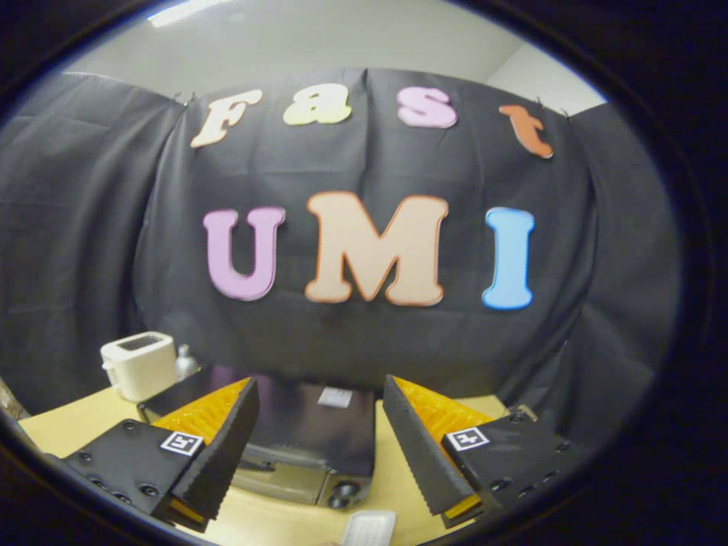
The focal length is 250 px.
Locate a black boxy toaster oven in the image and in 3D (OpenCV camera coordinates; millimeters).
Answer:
(303, 437), at (-65, 236, 240)

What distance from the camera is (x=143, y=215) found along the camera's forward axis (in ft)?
2.141

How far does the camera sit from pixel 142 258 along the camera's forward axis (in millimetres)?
646

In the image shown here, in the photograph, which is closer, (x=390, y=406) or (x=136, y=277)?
(x=390, y=406)

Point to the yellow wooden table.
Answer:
[75,424]

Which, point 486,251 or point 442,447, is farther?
point 486,251

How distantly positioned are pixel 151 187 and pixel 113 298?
52.5 cm

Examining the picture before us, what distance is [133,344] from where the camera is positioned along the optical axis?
0.419 metres

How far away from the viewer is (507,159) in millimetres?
623

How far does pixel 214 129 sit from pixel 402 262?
914 mm

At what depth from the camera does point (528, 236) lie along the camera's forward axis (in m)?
0.620

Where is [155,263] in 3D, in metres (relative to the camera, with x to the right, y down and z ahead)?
(-0.744, -0.050, 0.665)

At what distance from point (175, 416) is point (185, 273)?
2.676ft

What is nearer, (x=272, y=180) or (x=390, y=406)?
(x=390, y=406)

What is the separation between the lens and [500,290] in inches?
24.93

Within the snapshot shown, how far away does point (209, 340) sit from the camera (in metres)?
0.694

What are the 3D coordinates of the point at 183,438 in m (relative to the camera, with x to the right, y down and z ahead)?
(-0.059, 0.067, 0.050)

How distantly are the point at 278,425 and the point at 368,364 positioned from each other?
1.434ft

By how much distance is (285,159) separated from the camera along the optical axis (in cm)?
67.2
